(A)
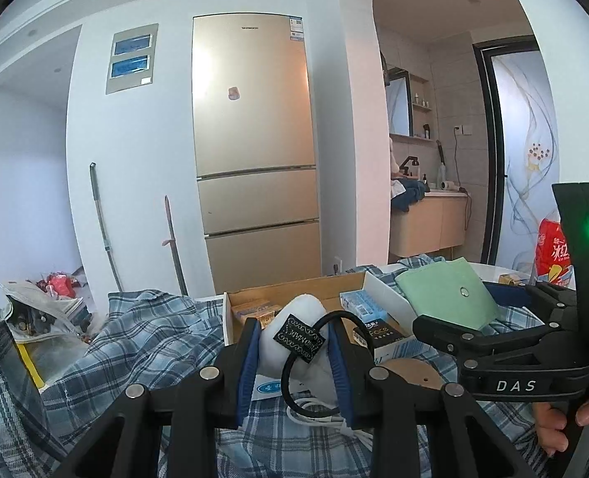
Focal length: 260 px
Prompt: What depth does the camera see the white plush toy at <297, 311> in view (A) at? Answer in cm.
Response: 12 centimeters

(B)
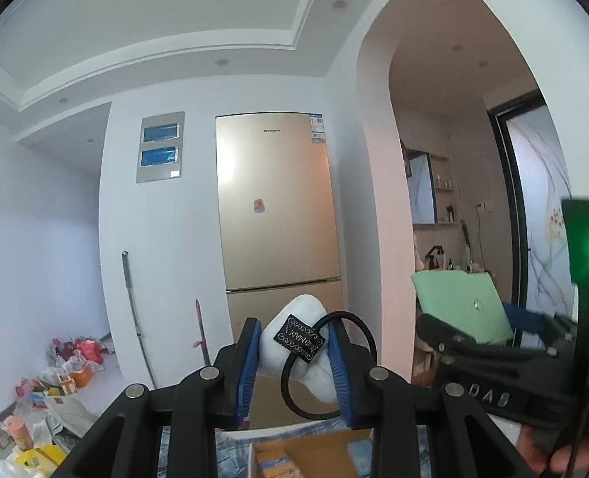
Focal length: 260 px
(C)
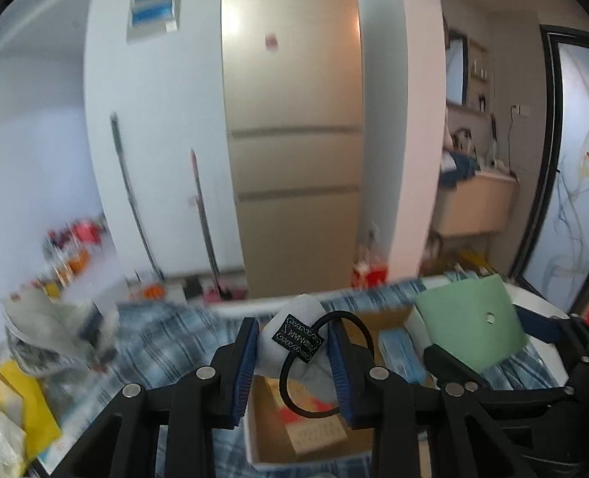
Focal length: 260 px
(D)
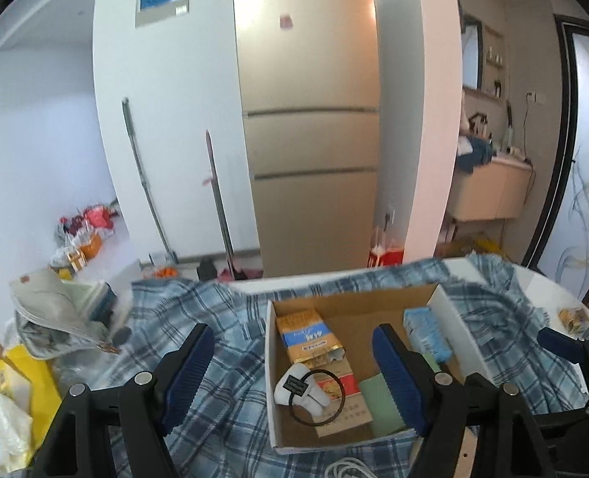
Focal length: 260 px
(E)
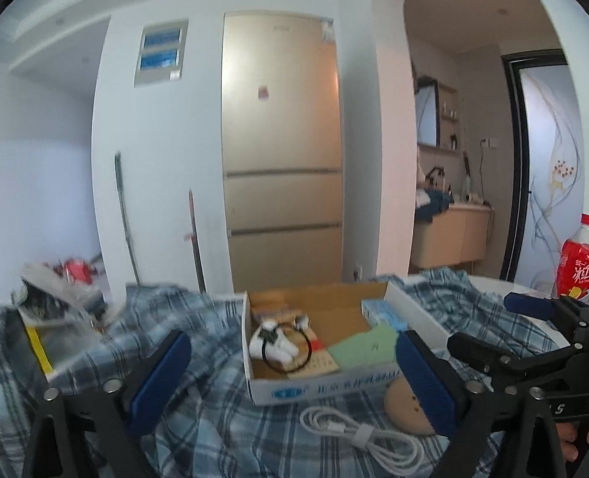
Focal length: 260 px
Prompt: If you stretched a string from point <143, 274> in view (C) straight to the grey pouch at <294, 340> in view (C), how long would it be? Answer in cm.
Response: 186 centimeters

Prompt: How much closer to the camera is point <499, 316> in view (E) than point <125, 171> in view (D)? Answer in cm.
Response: 101 centimeters

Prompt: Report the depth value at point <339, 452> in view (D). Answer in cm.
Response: 18 centimeters

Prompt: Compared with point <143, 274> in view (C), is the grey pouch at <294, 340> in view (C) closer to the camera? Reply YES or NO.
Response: YES

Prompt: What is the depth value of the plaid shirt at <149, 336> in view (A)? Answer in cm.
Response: 29 centimeters

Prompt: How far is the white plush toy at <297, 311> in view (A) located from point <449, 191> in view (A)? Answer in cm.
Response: 189 centimeters

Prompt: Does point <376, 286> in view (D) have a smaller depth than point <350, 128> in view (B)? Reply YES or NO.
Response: YES

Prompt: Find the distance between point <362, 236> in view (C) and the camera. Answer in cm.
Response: 165 centimeters

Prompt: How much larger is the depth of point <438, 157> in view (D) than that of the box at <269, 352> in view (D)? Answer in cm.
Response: 82 centimeters

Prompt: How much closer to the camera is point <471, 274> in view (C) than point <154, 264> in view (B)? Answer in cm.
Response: 101 centimeters

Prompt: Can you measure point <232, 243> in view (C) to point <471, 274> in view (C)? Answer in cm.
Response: 141 centimeters

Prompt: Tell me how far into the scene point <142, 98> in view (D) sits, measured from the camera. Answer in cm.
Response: 110 centimeters

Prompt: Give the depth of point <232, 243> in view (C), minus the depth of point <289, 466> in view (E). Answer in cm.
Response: 148 centimeters

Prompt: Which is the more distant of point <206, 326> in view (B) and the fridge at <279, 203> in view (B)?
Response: point <206, 326> in view (B)

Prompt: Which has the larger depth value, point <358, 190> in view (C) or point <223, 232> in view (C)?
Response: point <223, 232> in view (C)

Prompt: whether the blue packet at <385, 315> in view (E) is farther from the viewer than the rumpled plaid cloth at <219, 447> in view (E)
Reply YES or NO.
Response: YES

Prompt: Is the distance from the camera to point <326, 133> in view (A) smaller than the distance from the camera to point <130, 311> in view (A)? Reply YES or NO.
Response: NO

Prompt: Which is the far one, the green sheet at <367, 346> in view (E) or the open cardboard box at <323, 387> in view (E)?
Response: the green sheet

